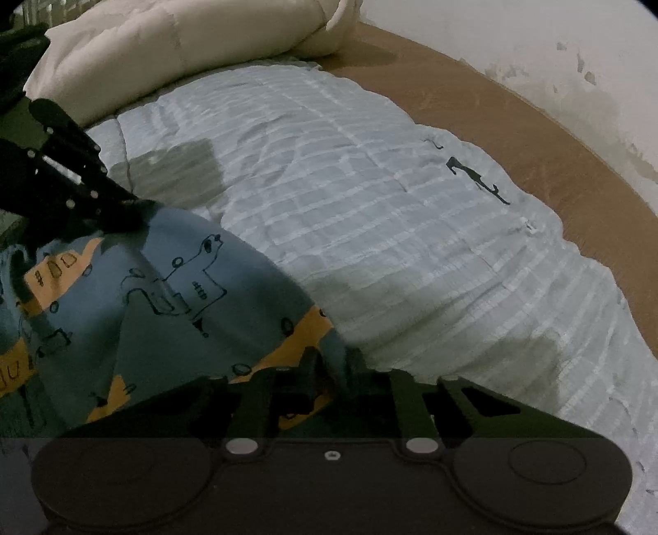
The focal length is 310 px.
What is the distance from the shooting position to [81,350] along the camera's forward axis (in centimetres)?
13.1

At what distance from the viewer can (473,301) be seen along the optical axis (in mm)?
184

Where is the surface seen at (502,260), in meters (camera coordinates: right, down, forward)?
(0.128, -0.018, 0.207)

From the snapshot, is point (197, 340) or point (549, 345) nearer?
point (197, 340)

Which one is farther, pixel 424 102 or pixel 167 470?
pixel 424 102

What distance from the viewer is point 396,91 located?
0.529 m

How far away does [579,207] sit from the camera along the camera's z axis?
1.279ft

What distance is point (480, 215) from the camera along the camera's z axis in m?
0.234

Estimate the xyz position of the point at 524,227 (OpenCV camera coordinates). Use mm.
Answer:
(172, -51, 236)

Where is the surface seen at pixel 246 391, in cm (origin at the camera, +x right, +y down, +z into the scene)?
(-2.5, 3.1, 8.1)

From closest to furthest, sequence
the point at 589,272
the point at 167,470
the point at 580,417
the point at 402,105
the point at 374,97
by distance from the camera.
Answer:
the point at 167,470 → the point at 580,417 → the point at 589,272 → the point at 374,97 → the point at 402,105

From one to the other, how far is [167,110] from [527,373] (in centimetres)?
47.0

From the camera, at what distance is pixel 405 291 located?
0.607 feet

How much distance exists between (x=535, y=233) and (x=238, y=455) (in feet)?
0.946

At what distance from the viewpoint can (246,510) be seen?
0.037m

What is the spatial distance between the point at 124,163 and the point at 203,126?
97 mm

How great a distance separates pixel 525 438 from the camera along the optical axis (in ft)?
0.166

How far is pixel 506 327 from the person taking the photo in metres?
0.174

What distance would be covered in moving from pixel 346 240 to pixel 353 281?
3.3 cm

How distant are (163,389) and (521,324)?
0.210m

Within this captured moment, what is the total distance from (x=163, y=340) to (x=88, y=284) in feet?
0.287

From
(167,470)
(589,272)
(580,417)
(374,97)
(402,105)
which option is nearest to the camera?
(167,470)

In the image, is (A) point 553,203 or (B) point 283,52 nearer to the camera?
(A) point 553,203
